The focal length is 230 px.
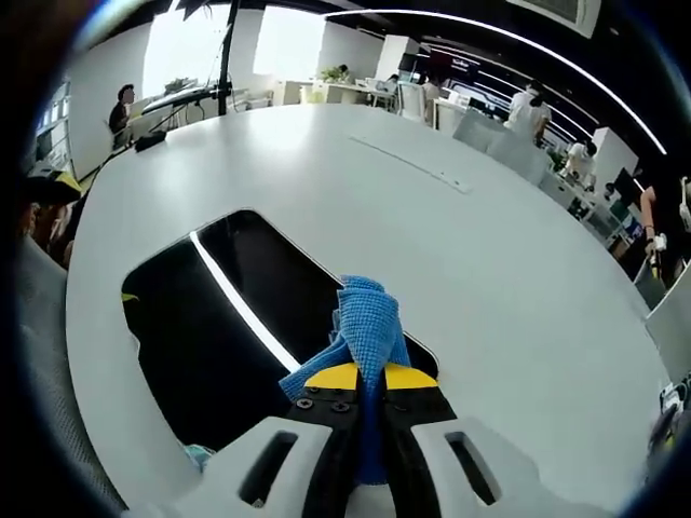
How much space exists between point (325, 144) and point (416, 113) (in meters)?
1.827

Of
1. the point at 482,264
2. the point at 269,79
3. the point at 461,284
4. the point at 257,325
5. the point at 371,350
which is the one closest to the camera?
the point at 371,350

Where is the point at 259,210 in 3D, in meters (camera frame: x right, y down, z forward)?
(-0.104, -0.054, 0.218)

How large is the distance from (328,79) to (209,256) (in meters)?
4.731

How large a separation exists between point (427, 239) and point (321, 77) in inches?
194.35

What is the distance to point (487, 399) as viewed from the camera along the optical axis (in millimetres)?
123

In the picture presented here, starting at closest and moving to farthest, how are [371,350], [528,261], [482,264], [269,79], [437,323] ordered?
[371,350]
[437,323]
[482,264]
[528,261]
[269,79]

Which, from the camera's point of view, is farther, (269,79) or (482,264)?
(269,79)

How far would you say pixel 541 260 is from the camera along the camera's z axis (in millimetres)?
278

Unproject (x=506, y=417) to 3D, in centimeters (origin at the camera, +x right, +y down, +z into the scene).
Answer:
(11.0, 11.5, 11.3)

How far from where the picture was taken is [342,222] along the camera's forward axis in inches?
8.99

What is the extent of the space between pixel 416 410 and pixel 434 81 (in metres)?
2.360

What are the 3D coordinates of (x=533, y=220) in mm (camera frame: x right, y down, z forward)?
(389, -93, 392)

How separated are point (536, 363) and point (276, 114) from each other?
81.8 centimetres

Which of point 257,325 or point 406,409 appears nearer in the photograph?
point 406,409

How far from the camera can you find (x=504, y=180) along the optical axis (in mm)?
550

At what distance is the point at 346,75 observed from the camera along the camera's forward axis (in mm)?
3366

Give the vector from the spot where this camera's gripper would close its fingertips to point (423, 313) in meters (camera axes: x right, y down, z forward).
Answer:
(0.039, -0.016, 0.041)

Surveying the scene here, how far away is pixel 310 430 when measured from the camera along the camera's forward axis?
5.3 centimetres

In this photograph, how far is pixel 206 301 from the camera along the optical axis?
133mm

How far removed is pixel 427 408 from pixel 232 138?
1.724 ft

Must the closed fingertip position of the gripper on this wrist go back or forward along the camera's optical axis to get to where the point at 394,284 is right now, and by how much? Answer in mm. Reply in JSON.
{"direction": "forward", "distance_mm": 57}

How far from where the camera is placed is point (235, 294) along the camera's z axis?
0.471ft

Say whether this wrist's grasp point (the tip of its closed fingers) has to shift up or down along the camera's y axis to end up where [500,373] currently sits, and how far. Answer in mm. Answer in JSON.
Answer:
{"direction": "down", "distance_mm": 33}

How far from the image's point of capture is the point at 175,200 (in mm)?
207

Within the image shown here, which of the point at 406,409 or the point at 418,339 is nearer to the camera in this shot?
the point at 406,409

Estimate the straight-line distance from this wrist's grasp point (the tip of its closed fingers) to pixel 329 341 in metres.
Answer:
0.031
